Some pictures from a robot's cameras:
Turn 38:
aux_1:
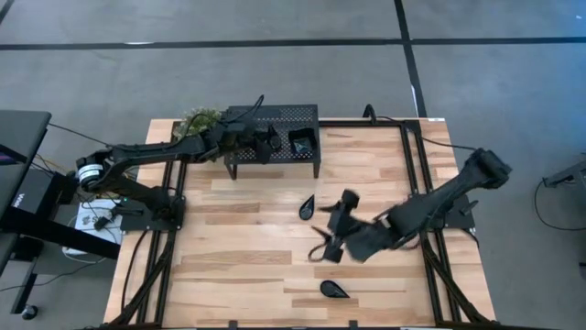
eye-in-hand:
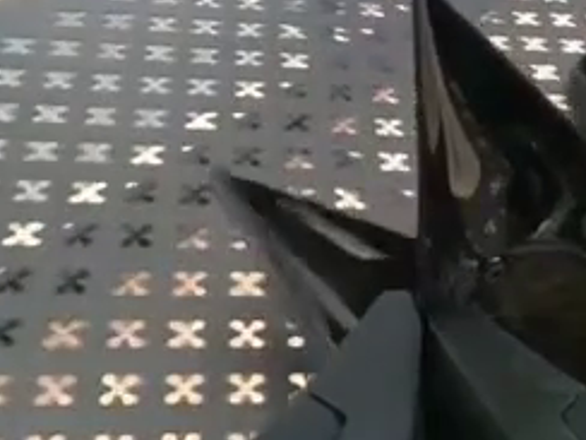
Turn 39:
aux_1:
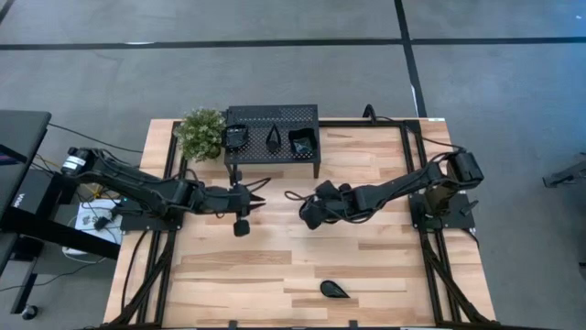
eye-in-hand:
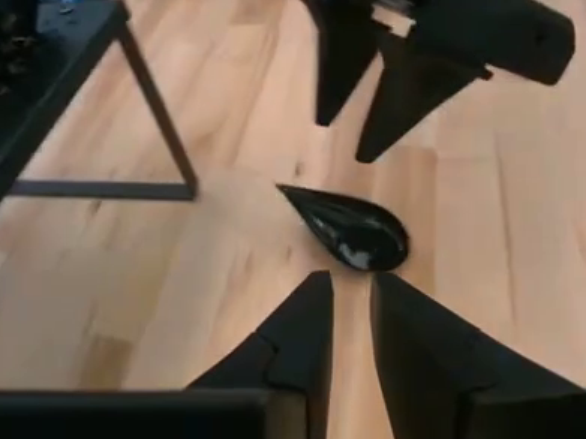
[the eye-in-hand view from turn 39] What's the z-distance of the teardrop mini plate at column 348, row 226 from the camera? about 312 mm
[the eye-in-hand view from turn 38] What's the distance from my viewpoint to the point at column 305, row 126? about 181 mm
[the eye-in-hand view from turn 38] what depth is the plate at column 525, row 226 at about 117 mm
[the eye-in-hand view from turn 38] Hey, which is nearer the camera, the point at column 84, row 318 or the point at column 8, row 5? the point at column 84, row 318
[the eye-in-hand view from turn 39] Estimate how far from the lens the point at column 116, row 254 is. about 348 mm
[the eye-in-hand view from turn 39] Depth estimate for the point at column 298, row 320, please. about 79 mm
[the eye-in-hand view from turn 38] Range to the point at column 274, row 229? about 136 mm
